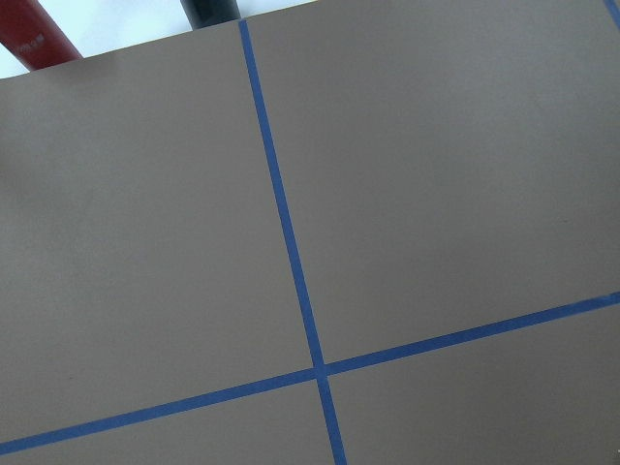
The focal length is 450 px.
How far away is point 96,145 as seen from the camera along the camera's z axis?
1.603 feet

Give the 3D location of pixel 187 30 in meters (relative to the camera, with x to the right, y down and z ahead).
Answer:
(-0.171, -0.284, 0.625)

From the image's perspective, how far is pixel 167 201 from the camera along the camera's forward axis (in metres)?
0.464

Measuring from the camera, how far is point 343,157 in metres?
0.464

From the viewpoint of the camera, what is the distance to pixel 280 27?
1.694 ft

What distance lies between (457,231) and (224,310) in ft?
0.773

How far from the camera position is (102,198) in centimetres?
47.0

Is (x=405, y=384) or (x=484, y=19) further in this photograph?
(x=484, y=19)

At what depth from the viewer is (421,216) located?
0.440 metres

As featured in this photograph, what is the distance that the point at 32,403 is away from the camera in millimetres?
415

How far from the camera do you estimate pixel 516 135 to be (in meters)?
0.457

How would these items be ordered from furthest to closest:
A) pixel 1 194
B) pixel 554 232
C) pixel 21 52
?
pixel 21 52 → pixel 1 194 → pixel 554 232

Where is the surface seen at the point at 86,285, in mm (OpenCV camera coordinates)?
(-221, 50, 444)

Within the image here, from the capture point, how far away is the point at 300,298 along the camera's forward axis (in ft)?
1.395

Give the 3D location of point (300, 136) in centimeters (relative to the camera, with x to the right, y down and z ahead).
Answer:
(-1.0, -10.4, 47.5)

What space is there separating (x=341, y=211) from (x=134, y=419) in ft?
0.890

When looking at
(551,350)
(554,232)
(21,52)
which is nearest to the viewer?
(551,350)

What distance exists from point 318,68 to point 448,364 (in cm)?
33.4

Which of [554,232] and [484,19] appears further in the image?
[484,19]

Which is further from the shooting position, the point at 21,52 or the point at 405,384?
the point at 21,52

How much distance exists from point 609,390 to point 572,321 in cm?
6.4

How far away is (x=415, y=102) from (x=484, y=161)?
9.6 centimetres

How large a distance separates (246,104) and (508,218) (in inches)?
11.58
